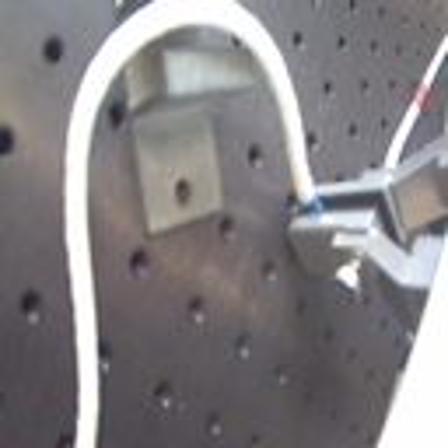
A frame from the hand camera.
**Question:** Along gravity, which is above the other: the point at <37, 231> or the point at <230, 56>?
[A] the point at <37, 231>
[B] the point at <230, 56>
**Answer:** [B]

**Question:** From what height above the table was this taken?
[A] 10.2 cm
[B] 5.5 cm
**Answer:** [A]

